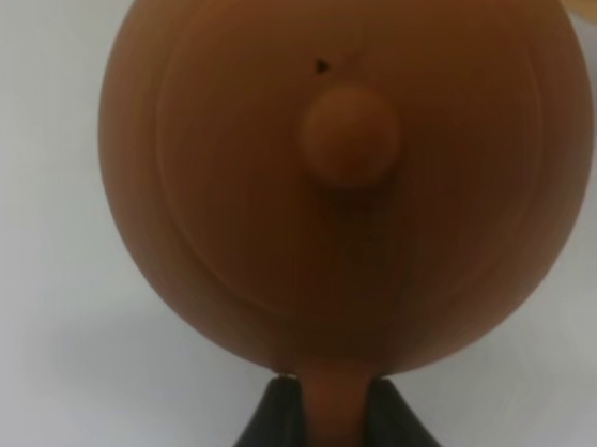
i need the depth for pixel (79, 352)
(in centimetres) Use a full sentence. Pixel (79, 352) appears at a camera distance of 19.2 centimetres.
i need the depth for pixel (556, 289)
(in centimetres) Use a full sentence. Pixel (556, 289) appears at a camera distance of 17.3 centimetres.
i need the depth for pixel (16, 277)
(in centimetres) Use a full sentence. Pixel (16, 277) appears at a camera distance of 19.2 centimetres.
